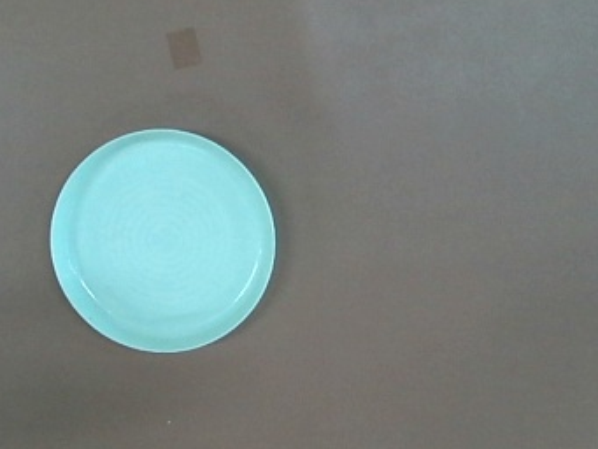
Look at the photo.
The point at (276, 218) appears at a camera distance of 57 cm.
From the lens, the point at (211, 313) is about 57 cm away.
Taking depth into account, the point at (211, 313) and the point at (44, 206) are 17 cm apart.
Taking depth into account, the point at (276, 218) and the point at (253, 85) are 11 cm apart.
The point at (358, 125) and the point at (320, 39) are 8 cm apart.
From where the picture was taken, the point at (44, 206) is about 55 cm away.
